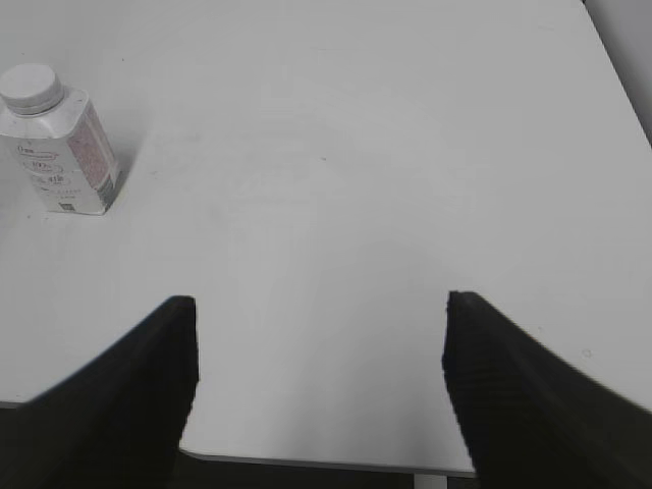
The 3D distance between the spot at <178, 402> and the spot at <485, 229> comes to 37.0 cm.
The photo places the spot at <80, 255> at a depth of 41.3 cm.
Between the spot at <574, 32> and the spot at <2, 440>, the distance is 69.8 cm.
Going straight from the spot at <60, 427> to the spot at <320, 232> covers 36.3 cm.
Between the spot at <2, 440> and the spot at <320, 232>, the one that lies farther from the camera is the spot at <320, 232>.
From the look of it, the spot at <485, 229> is 43.4 cm from the camera.
